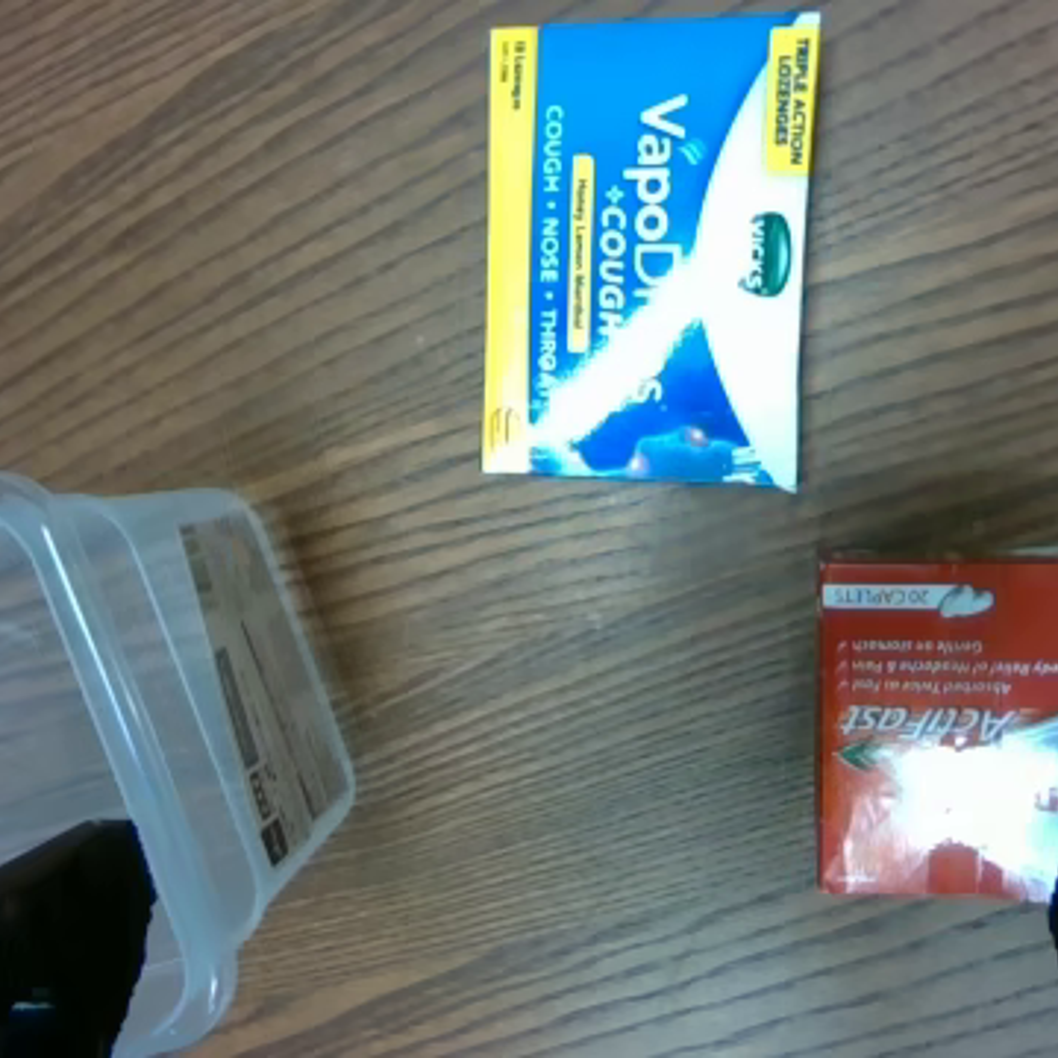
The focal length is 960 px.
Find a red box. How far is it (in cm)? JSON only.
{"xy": [965, 645], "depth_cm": 23.0}
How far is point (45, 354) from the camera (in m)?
0.30
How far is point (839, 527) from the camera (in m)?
0.26
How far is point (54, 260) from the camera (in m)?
0.30
